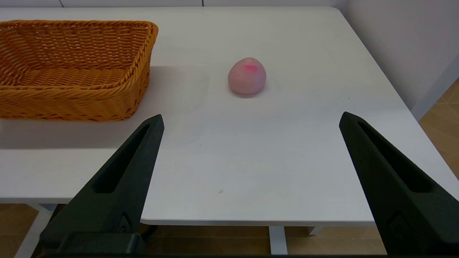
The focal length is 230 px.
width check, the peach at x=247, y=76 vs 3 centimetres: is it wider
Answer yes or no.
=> Yes.
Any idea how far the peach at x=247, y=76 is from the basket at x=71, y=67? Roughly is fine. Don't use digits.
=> Thirty-three centimetres.
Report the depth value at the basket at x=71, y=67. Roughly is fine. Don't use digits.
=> Forty-three centimetres.
